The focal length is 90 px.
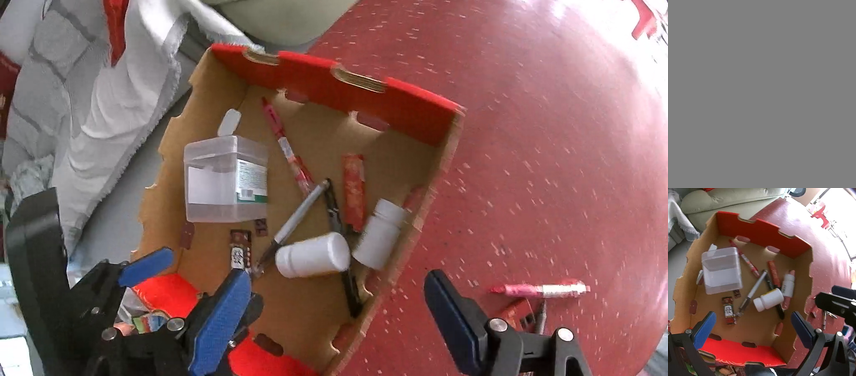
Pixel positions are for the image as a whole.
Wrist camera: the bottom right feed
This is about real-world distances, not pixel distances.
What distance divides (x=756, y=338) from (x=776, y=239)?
25.2 cm

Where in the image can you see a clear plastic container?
(721, 270)

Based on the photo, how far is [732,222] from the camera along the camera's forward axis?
15.9cm

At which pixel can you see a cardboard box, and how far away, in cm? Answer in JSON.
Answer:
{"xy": [762, 229], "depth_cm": 17.5}

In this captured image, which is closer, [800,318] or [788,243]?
[800,318]

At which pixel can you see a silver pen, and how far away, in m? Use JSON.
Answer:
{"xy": [754, 288], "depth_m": 0.198}

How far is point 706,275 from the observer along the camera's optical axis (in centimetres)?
12.9

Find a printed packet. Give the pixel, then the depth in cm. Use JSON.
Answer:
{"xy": [728, 310], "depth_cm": 17.7}

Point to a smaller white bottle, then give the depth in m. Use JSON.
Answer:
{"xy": [788, 284], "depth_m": 0.208}

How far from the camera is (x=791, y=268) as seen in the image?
252 mm

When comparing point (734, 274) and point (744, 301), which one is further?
point (744, 301)

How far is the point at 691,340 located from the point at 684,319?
13.7 centimetres

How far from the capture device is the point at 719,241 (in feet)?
0.674

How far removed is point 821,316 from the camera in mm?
268

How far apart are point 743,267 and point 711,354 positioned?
202 millimetres

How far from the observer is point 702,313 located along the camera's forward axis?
0.545 feet

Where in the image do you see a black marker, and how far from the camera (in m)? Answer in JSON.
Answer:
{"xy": [779, 309], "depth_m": 0.214}

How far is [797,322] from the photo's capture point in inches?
3.43

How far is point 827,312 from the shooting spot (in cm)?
27.3

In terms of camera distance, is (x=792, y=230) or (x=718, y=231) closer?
(x=718, y=231)

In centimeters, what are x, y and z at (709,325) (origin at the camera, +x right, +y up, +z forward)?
(-5.9, -4.9, 8.0)

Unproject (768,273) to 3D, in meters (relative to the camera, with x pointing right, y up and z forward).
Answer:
(0.016, 0.023, 0.226)

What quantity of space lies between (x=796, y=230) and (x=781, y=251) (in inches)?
6.29
